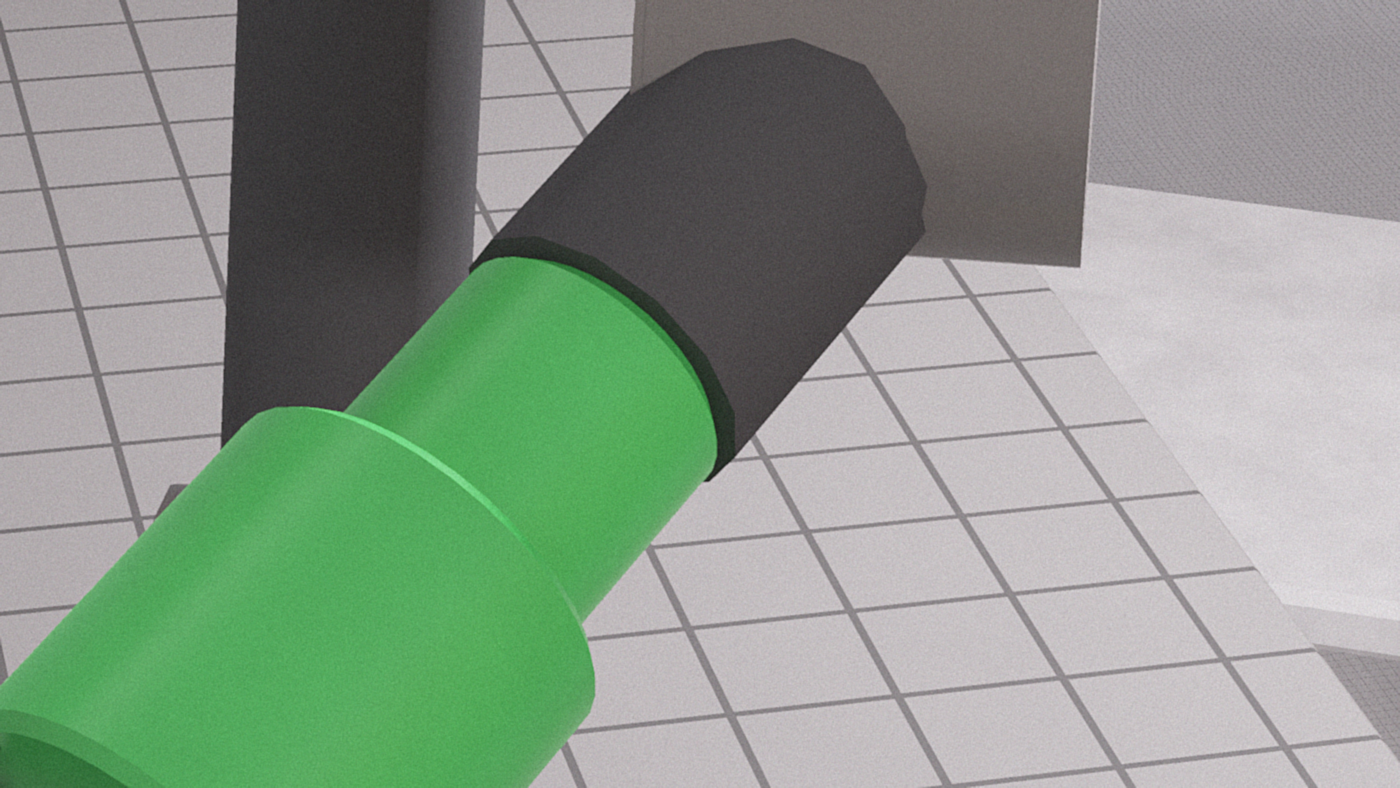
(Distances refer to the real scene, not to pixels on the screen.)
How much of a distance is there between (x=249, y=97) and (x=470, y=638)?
272 millimetres

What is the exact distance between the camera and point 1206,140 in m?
3.539

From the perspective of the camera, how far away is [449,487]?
1.843 ft

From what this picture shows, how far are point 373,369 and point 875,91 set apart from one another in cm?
21.4

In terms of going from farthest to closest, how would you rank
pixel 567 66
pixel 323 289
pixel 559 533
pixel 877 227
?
pixel 567 66
pixel 323 289
pixel 877 227
pixel 559 533

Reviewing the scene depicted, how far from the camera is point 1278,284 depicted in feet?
7.312

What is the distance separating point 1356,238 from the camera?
2.281 metres

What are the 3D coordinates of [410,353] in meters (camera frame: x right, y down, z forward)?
(-0.039, -0.006, 0.592)

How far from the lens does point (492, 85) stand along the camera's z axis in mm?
1472

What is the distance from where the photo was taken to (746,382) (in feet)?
1.966

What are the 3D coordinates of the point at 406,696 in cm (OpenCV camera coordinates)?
(-3.7, 3.8, 55.1)

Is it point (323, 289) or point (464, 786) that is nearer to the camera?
point (464, 786)

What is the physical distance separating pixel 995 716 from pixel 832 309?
513mm

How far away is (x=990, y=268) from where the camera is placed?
1.352m

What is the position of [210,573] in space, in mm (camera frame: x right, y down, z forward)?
(-62, 23, 554)

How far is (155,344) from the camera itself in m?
1.291

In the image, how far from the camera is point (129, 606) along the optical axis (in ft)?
1.817

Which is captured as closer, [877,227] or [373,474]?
[373,474]

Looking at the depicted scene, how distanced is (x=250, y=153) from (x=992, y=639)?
0.391m

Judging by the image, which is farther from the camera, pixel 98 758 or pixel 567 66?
pixel 567 66

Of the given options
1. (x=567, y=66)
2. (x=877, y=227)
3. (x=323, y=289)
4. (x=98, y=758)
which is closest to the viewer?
(x=98, y=758)

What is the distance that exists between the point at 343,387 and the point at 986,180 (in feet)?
0.714

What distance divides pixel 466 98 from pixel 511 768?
0.267 metres
